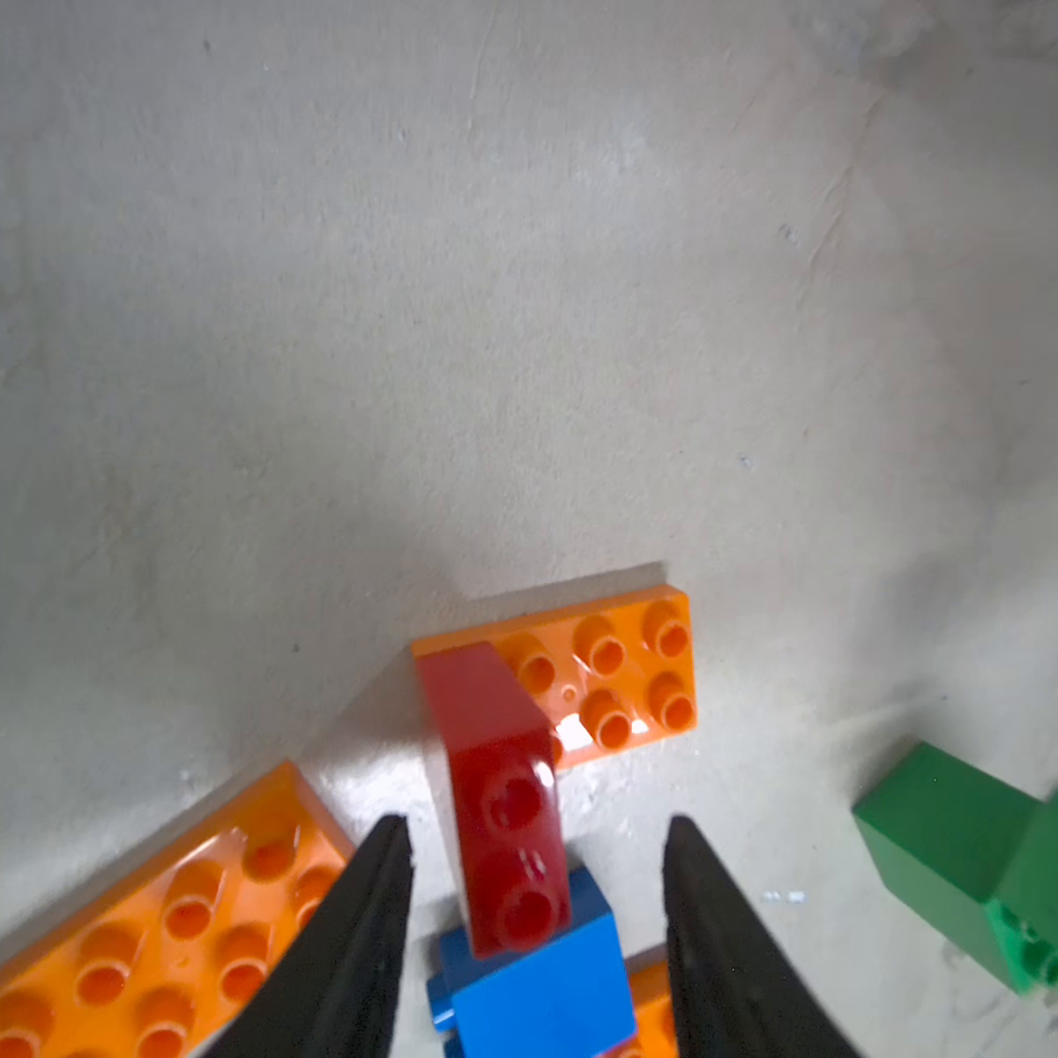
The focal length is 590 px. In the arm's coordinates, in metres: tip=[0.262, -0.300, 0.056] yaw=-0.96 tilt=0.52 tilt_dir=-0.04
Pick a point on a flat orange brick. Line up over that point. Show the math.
Flat orange brick: pixel (622, 670)
Going straight down, the gripper lands at: (541, 848)
Error right in the picture: about 0.029 m
Error up in the picture: about 0.017 m
Picture right, in the arm's axes = (cos(yaw), sin(yaw)) = (cos(-0.96), sin(-0.96)) = (0.574, -0.819)
Picture up, in the arm's axes = (-sin(yaw), cos(yaw)) = (0.819, 0.574)
Move = error right * picture right + error up * picture up = 0.029 * (0.574, -0.819) + 0.017 * (0.819, 0.574) = (0.031, -0.014) m
Goal = tip + move = (0.262, -0.300) + (0.031, -0.014) = (0.293, -0.314) m
Distance to move = sqrt(0.031^2 + (-0.014)^2) = 0.034 m
Lined up before moving (within 0.02 m)? 0.034 >= 0.02, so no
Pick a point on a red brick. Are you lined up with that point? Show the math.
Red brick: pixel (502, 786)
Going straight down, the gripper lands at: (541, 848)
Error right in the picture: about -0.009 m
Error up in the picture: about 0.016 m
Picture right, in the arm's axes = (cos(yaw), sin(yaw)) = (cos(-0.96), sin(-0.96)) = (0.574, -0.819)
Picture up, in the arm's axes = (-sin(yaw), cos(yaw)) = (0.819, 0.574)
Move = error right * picture right + error up * picture up = -0.009 * (0.574, -0.819) + 0.016 * (0.819, 0.574) = (0.008, 0.017) m
Goal = tip + move = (0.262, -0.300) + (0.008, 0.017) = (0.270, -0.283) m
Distance to move = sqrt(0.008^2 + 0.017^2) = 0.019 m
Lined up (within 0.02 m)? 0.019 < 0.02, so yes
